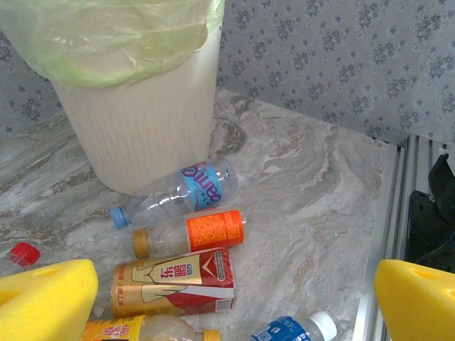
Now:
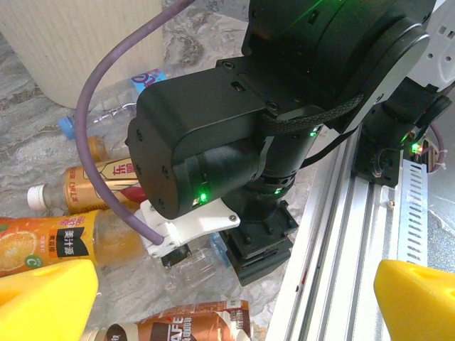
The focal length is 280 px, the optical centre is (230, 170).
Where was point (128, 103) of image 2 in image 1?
[177, 195]
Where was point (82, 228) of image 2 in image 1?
[127, 340]
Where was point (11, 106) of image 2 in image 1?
[67, 188]
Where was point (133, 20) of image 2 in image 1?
[190, 122]
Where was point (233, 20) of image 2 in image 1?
[273, 107]
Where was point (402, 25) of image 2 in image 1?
moved
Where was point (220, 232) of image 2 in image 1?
out of view
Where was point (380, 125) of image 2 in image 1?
[433, 228]
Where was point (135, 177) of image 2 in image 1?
[183, 283]
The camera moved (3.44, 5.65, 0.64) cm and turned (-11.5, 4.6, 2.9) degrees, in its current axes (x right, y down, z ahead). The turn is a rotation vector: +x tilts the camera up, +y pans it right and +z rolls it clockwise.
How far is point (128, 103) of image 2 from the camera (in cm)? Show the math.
In image 1: (177, 195)
Lens distortion: small
With the camera's turn undone = (177, 195) rotated by (11.5, -4.6, -2.9) degrees = (153, 142)
Disparity in y = 142 - 103 = 39 px
Pixels from centre = 142 - 170 = -28 px
Depth = (focal length × move down - pixels from centre × move ahead) / disparity = (280 × 5.65 - (-28) × 0.64) / 39 = (1582 - (-17.92)) / 39 = 1599.92 / 39 = 41.0 cm
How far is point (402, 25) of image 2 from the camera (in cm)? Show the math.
In image 1: it moved, so can't triangulate
Depth ≈ 11.8 cm
